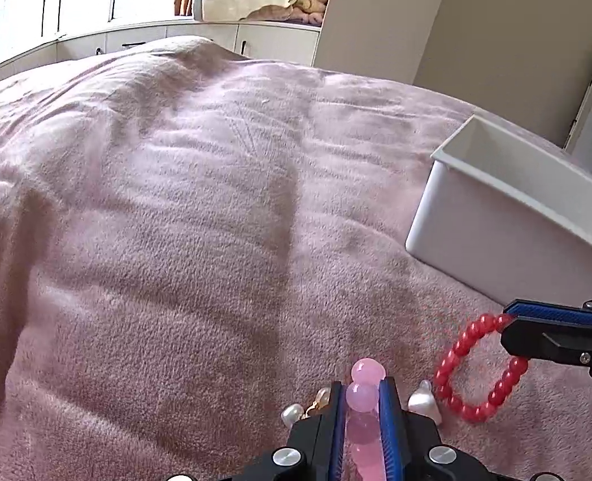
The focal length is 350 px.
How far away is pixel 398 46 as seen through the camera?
1105 millimetres

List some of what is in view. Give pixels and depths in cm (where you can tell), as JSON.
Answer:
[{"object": "pink bedspread", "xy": [155, 253], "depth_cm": 20.7}, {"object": "red bracelet", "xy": [471, 372]}, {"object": "pink bead bracelet", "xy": [365, 411]}, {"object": "white bin", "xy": [522, 231], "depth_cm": 20.8}]

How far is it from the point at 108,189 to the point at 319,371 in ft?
0.684

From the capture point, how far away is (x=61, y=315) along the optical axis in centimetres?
16.8

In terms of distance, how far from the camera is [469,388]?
187 millimetres

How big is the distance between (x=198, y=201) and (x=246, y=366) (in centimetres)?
13.4

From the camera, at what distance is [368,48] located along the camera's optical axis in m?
1.127

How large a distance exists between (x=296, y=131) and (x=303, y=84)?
228mm

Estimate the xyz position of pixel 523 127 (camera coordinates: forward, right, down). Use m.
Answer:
(1.274, 0.984, -0.568)

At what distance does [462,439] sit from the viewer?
0.160 m

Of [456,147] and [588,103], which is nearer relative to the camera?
[456,147]

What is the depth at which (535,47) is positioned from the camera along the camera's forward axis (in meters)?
1.039

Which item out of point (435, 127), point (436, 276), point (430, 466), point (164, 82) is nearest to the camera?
point (430, 466)

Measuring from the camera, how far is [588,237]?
0.174 m

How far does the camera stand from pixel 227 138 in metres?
0.348

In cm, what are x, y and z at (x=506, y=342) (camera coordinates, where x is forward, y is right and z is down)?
(12.8, 9.2, 4.3)

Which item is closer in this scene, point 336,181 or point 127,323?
point 127,323

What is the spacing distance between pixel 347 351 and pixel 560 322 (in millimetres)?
119
